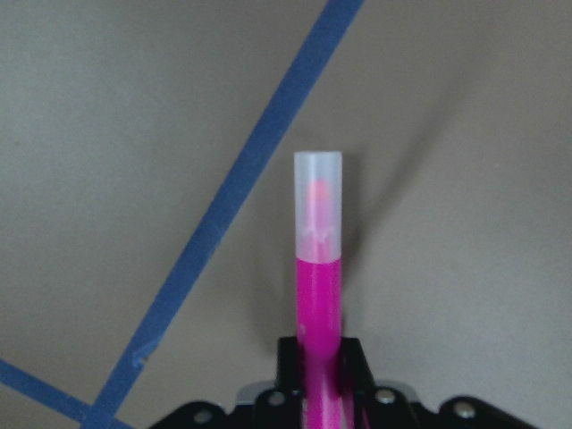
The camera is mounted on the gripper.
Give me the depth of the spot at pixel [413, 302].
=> Looks like 15.5 centimeters.
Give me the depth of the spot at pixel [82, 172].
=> Looks like 14.9 centimeters.
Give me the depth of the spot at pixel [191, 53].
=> Looks like 13.8 centimeters.
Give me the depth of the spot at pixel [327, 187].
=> Looks like 13.7 centimeters.
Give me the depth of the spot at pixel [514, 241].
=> Looks like 14.8 centimeters.
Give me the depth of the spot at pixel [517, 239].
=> Looks like 14.8 centimeters.
